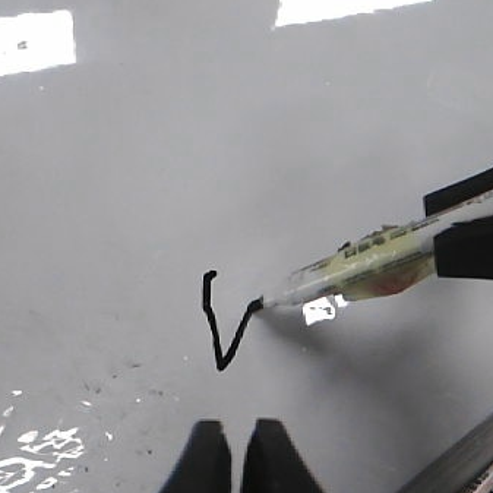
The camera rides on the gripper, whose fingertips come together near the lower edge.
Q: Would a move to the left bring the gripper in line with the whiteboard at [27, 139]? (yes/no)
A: Yes.
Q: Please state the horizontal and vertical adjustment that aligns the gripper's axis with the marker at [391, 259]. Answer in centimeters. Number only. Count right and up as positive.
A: (6.4, -2.8)
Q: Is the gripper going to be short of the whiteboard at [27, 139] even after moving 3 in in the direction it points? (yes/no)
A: Yes.
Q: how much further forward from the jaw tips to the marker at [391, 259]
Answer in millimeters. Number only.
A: 178
